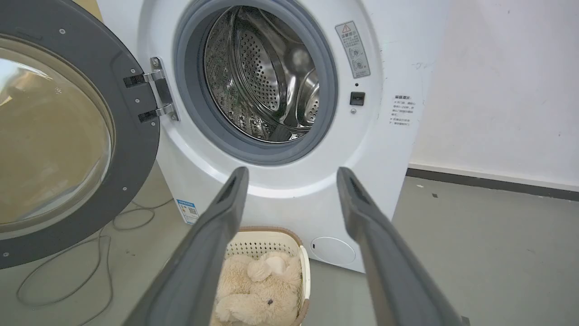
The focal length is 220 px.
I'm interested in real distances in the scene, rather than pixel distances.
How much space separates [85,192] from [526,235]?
3.871 ft

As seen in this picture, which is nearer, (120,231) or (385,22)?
(385,22)

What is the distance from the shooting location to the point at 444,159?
33.33 inches

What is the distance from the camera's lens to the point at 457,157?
0.828 m

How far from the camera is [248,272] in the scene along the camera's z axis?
482 mm

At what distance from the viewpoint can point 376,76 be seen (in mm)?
332

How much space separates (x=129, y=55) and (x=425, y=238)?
2.944ft

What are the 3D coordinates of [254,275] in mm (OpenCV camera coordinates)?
(-72, 245, 470)

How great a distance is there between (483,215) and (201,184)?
0.934 meters

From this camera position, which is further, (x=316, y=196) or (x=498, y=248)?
(x=498, y=248)

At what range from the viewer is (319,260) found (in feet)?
1.981

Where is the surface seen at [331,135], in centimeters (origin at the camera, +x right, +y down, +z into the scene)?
(8.1, -4.7, 41.3)

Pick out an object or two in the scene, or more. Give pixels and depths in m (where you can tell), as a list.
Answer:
- white wall [497,91]: 0.678 m
- thin cable [91,253]
- door [136,136]: 0.454 m

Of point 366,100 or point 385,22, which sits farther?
point 366,100

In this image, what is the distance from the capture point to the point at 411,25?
27.5 centimetres

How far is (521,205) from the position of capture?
2.522 feet

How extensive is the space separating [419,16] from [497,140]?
757 mm

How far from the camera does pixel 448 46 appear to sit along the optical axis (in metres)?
0.663
